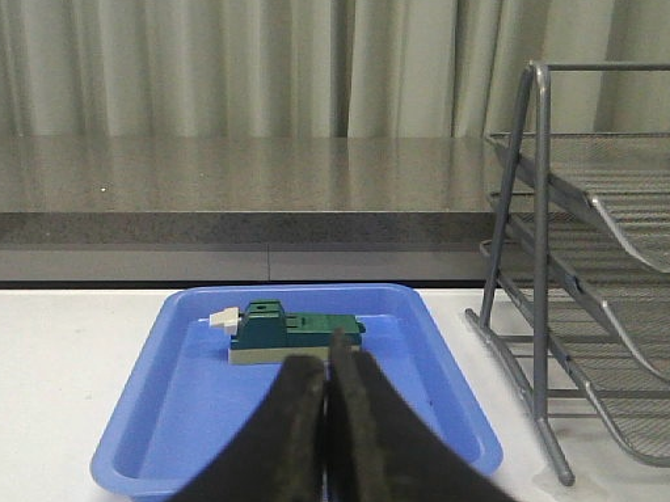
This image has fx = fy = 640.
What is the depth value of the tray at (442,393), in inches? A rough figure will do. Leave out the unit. 20
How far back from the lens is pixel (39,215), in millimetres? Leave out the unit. 725
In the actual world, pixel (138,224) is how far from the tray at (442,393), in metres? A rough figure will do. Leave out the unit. 0.41
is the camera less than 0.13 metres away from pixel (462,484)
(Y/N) Y
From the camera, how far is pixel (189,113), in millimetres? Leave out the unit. 1248
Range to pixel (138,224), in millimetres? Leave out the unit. 732
